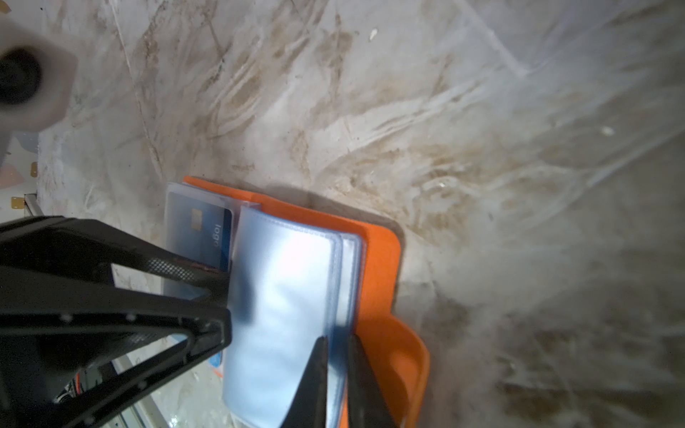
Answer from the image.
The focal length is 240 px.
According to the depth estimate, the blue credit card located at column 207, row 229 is 12.8 cm from the camera.
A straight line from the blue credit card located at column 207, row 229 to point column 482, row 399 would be 13.5 cm long.
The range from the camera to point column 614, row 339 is 6.1 cm.
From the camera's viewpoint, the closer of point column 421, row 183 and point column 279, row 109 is point column 421, row 183.
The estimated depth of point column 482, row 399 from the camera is 7.7 cm.
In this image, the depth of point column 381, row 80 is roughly 9.0 cm.
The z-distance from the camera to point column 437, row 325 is 8.2 cm.
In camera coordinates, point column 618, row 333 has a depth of 6.1 cm.
